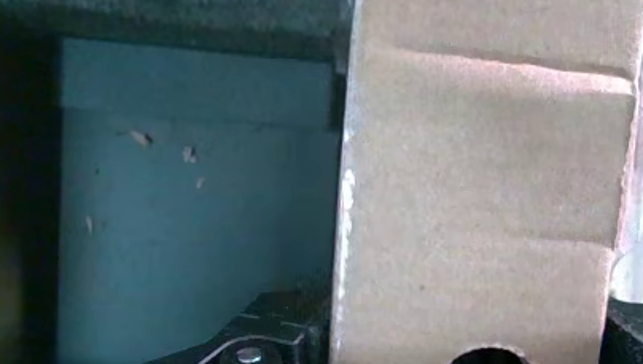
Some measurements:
1. Is pixel (101, 340) nearer to the point the photo was taken from than pixel (319, 23)? Yes or no?
No
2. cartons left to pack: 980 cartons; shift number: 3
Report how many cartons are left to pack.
There are 980 cartons left to pack.
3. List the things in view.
Creased brown cardboard, a blue-green surface with small pale scraps, black gripper parts, a screw
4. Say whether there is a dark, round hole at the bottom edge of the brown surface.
Yes, there is.
5. Distance from camera to the box near (481, 148): does it exceed 58 mm? Yes or no?
Yes
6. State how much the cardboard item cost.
The photo can't show what the cardboard item cost.
